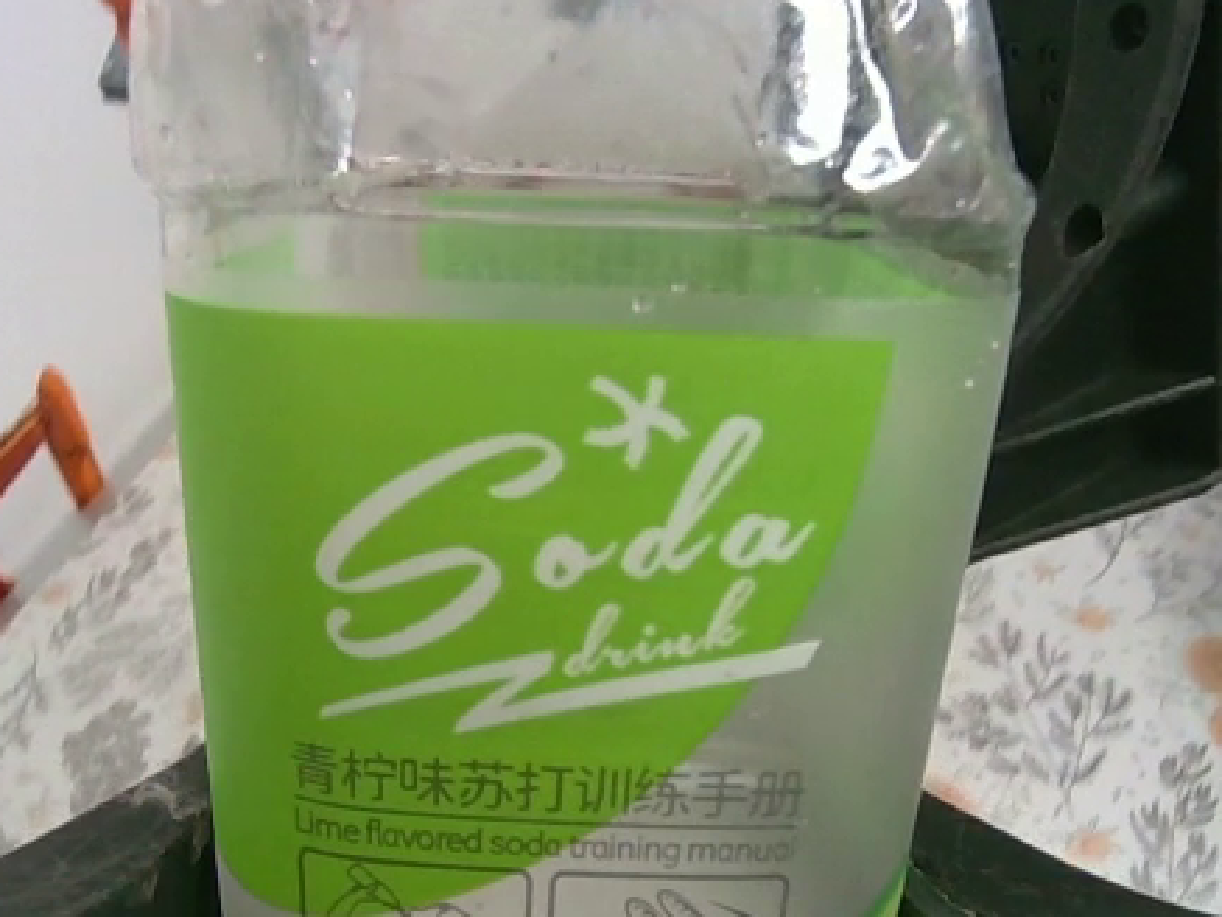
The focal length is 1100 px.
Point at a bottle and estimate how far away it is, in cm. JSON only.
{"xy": [591, 222], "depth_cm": 6.4}
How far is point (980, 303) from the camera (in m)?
0.066
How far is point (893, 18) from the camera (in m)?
0.069
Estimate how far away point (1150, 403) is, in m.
0.212
